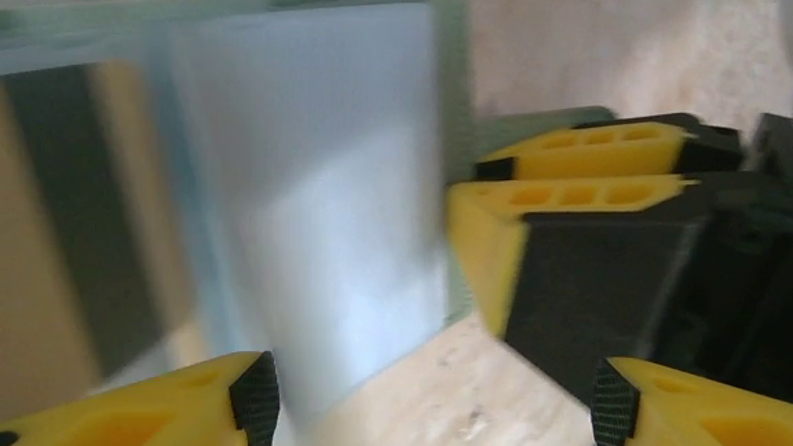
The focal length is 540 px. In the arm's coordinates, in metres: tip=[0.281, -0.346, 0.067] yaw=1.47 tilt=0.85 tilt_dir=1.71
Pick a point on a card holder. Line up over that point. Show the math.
Card holder: at (318, 194)
Going straight down, the gripper lands at: (289, 297)
Offset right in the image ≈ 0.009 m
Offset up in the image ≈ 0.022 m
Image right, in the arm's axes = (cos(yaw), sin(yaw)) = (cos(1.47), sin(1.47)) = (0.101, 0.995)
Image up, in the arm's axes = (-sin(yaw), cos(yaw)) = (-0.995, 0.101)
Move = offset right × image right + offset up × image up = 0.009 × (0.101, 0.995) + 0.022 × (-0.995, 0.101) = (-0.021, 0.011) m
Goal = tip + move = (0.281, -0.346) + (-0.021, 0.011) = (0.260, -0.335) m
Distance to move = √((-0.021)² + 0.011²) = 0.024 m
Lined up before moving (within 0.02 m)? 0.024 ≥ 0.02, so no
